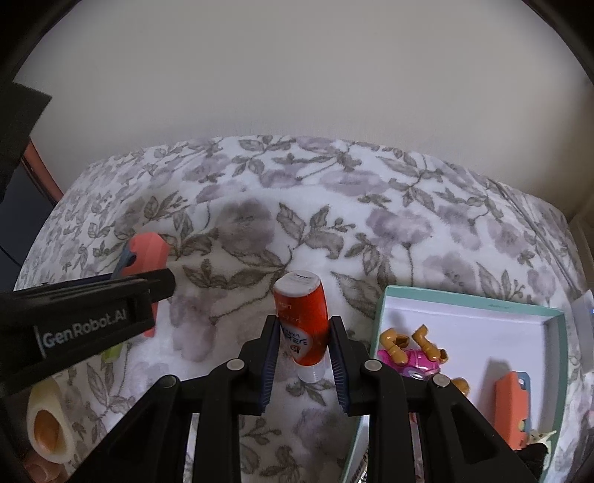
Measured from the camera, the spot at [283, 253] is 207 mm away.
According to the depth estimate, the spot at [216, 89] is 286 mm from the camera.
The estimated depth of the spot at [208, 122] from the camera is 341 mm.
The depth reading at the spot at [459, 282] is 177 mm.
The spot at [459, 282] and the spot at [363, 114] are 262 mm apart.
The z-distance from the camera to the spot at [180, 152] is 338 mm.
